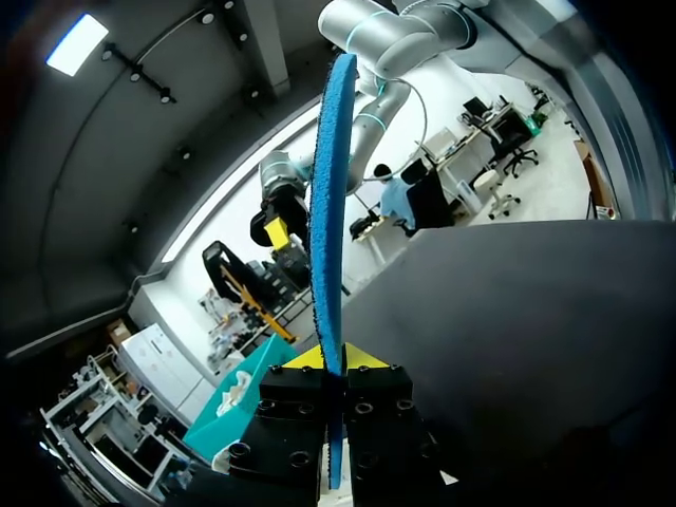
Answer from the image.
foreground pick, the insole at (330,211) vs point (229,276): the insole at (330,211)
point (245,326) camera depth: 2.9 metres
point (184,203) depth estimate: 2.6 metres
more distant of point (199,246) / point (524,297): point (199,246)
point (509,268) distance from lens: 0.3 metres
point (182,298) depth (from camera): 3.1 metres
